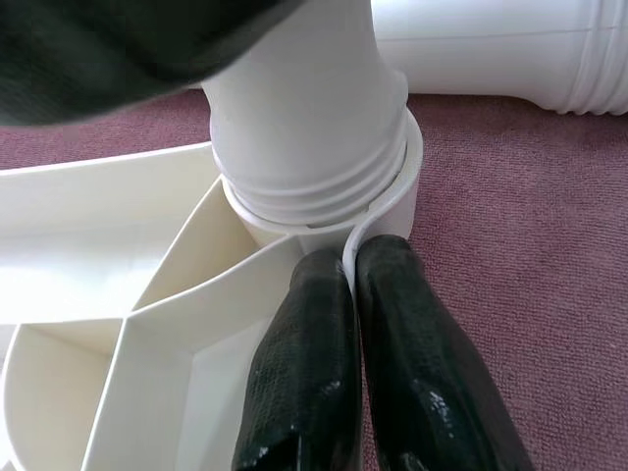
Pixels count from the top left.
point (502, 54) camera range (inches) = 4.8
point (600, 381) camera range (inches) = 4.0
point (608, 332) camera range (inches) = 4.2
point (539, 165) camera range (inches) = 5.3
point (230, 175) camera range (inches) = 3.6
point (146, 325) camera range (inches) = 4.5
